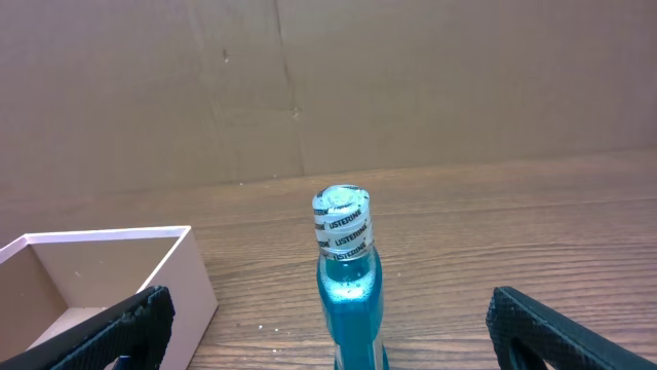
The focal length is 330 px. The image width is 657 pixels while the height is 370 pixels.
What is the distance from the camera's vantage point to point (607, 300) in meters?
0.303

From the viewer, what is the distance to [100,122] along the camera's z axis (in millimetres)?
619

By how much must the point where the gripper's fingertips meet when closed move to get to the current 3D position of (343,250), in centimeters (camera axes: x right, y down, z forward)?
(0.9, 0.0, 7.8)

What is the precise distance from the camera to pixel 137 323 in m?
0.080

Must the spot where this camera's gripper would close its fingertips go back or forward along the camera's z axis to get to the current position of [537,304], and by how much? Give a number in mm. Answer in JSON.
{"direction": "back", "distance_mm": 17}

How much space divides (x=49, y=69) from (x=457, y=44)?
696 mm

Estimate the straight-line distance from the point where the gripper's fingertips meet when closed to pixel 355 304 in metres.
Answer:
0.083

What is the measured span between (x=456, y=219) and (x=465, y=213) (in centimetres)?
2.3

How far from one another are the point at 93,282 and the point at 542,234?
51.7cm

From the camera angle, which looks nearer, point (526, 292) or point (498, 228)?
point (526, 292)

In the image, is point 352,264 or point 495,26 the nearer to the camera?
point 352,264

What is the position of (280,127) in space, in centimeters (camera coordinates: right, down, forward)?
(-8.1, -10.0, 60.2)

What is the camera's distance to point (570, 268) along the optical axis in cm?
34.4

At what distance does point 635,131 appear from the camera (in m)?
0.561

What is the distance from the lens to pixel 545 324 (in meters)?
0.070

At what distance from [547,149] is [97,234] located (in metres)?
0.682

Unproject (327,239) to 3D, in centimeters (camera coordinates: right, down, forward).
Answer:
(0.1, 2.9, 17.3)

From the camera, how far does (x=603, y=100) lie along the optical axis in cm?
54.3

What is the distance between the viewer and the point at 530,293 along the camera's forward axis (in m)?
0.322

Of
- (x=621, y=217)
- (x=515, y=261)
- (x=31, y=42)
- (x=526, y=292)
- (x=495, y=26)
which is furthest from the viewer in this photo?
(x=31, y=42)

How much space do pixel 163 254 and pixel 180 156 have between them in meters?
0.353

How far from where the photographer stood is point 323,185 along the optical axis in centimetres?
59.5

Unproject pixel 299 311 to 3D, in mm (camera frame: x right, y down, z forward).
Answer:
(-27, 130, 338)

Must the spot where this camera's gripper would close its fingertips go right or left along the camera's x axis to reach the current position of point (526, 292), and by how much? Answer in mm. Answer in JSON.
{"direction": "right", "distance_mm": 197}

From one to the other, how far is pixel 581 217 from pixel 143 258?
0.519 metres

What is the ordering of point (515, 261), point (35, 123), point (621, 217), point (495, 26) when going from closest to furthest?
point (515, 261) → point (621, 217) → point (495, 26) → point (35, 123)

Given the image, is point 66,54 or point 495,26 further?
point 66,54
